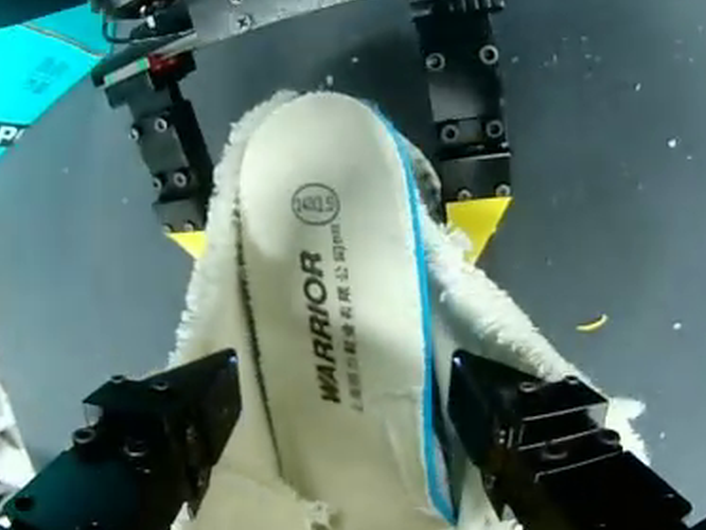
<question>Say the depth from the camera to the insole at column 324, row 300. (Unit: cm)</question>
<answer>Around 11.5 centimeters.</answer>
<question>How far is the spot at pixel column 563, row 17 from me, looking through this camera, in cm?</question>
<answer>That's 12.5 centimeters.</answer>
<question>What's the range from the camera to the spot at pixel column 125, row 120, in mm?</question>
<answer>The depth is 192 millimeters.</answer>
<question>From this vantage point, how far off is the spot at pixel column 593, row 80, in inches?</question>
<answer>Estimated at 4.9 inches.</answer>
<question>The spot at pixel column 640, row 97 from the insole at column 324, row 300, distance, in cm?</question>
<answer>About 14.5 centimeters apart.</answer>
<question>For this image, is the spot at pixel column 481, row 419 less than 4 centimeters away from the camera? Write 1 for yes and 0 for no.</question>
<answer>0</answer>
